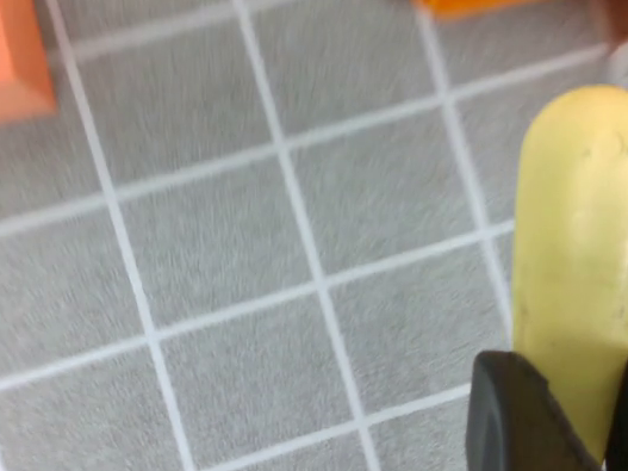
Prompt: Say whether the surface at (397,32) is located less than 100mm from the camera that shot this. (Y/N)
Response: N

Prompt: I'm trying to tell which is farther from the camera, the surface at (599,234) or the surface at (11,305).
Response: The surface at (11,305)

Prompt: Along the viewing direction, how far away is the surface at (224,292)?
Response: 200mm

